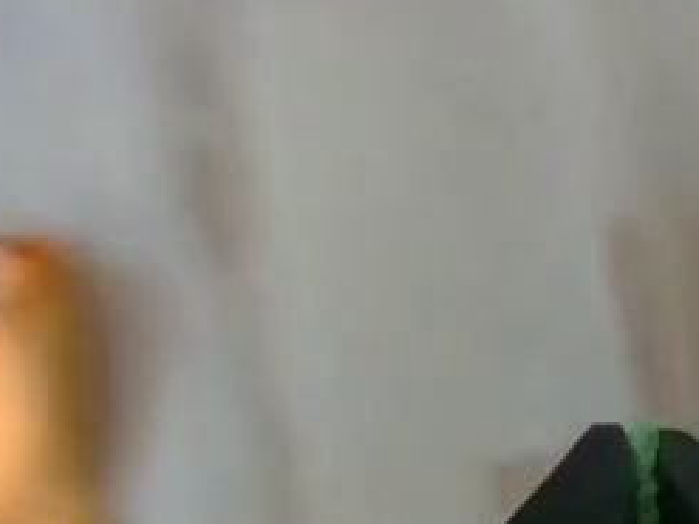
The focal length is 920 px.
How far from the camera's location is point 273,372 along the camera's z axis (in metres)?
0.247

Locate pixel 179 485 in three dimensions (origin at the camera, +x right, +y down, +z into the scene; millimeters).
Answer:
(-45, 61, 262)

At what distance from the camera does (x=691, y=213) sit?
7.55 inches

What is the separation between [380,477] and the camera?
23.1cm

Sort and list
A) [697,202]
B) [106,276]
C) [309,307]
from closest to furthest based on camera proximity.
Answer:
1. [697,202]
2. [309,307]
3. [106,276]

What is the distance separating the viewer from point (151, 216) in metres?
0.266

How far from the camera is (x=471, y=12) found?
0.718 ft

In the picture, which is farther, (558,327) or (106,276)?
(106,276)

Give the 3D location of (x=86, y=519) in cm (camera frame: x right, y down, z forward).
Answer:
(-7.1, 7.2, 27.4)

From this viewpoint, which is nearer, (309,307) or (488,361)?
(488,361)

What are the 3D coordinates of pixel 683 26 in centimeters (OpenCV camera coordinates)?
(7.3, -5.2, 19.3)

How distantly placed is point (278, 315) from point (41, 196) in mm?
85

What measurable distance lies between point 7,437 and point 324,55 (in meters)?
0.130

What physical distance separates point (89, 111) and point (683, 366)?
178 mm

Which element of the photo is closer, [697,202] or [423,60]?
[697,202]

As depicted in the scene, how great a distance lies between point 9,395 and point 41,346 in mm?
14

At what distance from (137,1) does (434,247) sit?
11.0 centimetres

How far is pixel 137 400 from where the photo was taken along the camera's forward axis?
0.269 meters

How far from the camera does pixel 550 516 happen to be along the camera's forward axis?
0.077 m

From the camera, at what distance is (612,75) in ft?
0.660

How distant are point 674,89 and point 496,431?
0.089 metres

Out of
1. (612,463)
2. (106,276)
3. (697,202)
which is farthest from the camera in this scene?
(106,276)

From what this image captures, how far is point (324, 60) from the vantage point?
23.9 centimetres
